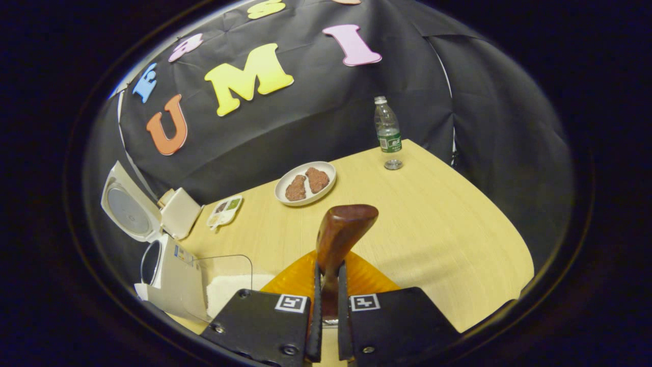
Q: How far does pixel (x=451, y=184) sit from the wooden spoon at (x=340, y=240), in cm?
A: 37 cm.
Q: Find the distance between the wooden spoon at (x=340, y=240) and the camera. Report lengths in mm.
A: 85 mm.
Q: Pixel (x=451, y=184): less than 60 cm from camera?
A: Yes.
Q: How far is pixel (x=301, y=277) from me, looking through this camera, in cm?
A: 9 cm.
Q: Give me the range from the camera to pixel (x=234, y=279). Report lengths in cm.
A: 26 cm.
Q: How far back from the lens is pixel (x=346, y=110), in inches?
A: 24 in.
